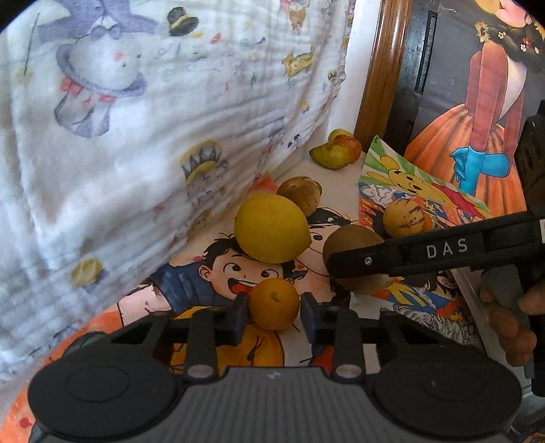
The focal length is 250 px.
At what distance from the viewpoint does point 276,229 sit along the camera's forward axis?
182mm

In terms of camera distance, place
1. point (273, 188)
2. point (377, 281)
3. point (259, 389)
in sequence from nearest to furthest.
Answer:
point (259, 389) → point (377, 281) → point (273, 188)

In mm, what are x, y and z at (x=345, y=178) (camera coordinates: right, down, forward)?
(122, -100, 416)

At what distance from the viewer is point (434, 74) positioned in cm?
54.7

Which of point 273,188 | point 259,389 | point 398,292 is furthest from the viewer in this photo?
point 273,188

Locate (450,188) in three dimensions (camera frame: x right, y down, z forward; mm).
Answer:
(440, -120, 514)

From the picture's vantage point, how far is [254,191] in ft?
0.909

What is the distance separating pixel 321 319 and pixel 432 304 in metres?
0.157

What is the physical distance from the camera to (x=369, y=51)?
44.6cm

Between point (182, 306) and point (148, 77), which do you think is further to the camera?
point (182, 306)

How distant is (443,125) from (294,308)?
2.696 ft

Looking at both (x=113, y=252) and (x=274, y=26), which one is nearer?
(x=113, y=252)

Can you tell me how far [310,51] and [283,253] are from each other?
0.609 feet

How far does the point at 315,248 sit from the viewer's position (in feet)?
0.781

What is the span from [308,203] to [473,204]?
51.3 cm

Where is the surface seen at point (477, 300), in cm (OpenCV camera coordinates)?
(22.6, 7.1, 20.8)

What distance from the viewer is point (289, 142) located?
0.934 feet

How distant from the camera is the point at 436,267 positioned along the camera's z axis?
0.352ft

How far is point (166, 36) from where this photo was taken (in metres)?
0.067

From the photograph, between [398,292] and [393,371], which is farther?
[398,292]

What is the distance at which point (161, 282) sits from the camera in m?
0.159

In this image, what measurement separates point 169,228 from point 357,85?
1.906ft

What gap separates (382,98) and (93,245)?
62.3 cm
